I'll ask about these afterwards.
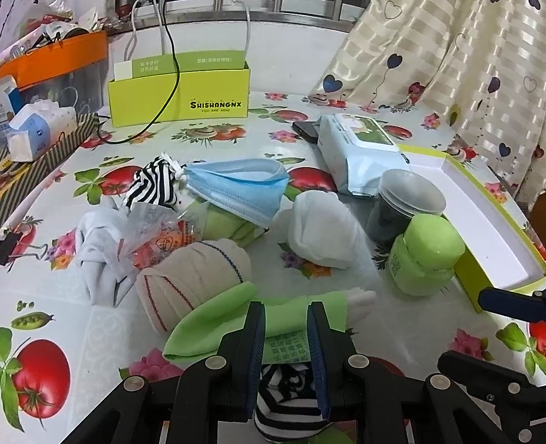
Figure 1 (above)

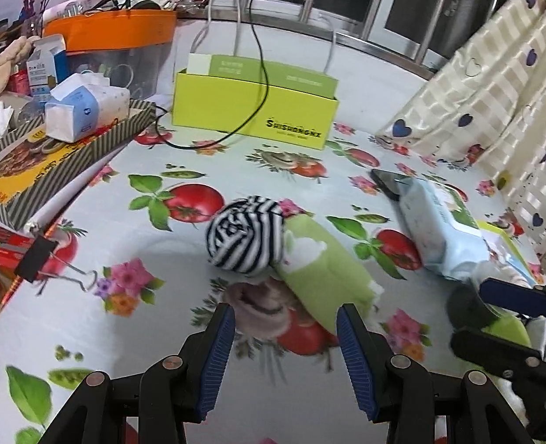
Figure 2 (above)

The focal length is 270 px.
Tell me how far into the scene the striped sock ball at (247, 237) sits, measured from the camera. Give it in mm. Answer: 207 mm
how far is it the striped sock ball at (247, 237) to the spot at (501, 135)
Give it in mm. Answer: 714 mm
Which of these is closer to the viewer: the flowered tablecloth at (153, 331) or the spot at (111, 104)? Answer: the flowered tablecloth at (153, 331)
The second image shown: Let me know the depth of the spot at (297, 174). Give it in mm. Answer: 372 mm
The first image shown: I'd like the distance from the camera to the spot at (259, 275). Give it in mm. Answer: 215 mm
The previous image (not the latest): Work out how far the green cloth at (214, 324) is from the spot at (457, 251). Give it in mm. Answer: 182 mm
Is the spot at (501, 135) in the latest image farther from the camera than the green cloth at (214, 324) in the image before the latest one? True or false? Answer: true
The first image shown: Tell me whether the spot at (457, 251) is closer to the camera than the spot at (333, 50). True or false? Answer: true
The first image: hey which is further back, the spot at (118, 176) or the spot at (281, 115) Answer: the spot at (281, 115)
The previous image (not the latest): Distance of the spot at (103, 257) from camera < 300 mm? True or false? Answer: true
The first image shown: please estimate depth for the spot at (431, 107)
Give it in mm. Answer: 617 mm
